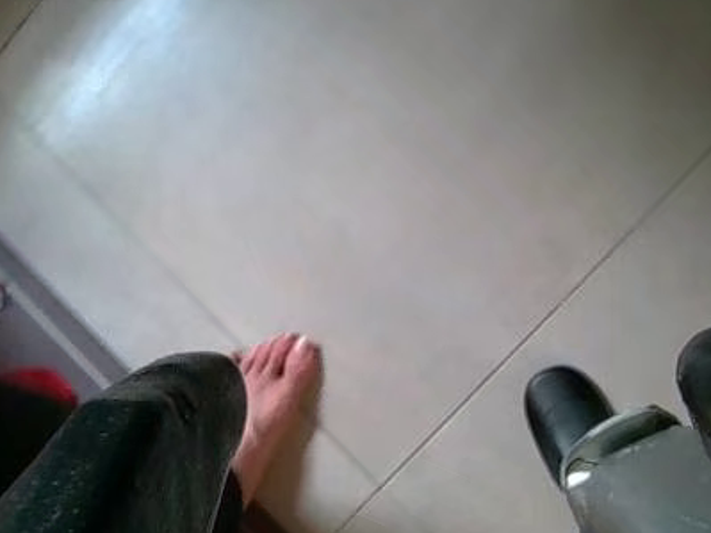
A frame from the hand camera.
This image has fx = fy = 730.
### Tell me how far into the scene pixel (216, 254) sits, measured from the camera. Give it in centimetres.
Roughly 73.2 centimetres.

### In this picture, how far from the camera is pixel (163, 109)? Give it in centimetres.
74.9 centimetres.

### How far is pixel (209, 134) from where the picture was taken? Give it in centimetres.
Its depth is about 73.6 centimetres.

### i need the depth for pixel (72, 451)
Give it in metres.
I'd say 0.070 metres.

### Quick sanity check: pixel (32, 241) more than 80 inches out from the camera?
No.

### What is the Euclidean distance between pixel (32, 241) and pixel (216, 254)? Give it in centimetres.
It comes to 20.3 centimetres.

